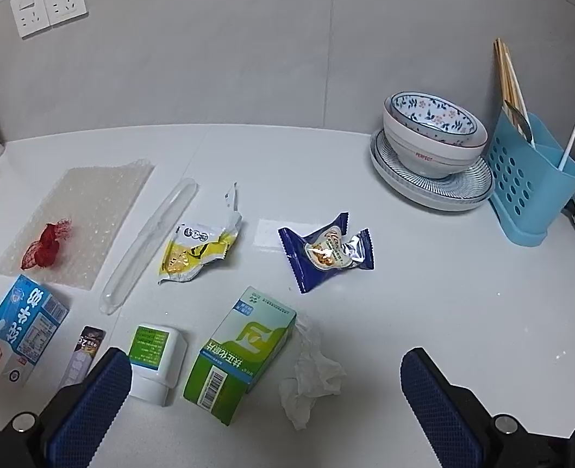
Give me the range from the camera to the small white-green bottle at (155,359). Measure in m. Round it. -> approximately 0.24 metres
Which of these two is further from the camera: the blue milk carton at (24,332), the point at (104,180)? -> the point at (104,180)
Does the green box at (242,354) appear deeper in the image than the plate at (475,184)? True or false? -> false
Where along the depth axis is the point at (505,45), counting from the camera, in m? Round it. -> approximately 0.37 metres
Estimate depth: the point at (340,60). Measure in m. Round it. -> approximately 0.45 metres
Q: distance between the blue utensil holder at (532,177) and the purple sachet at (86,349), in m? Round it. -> approximately 0.55 metres
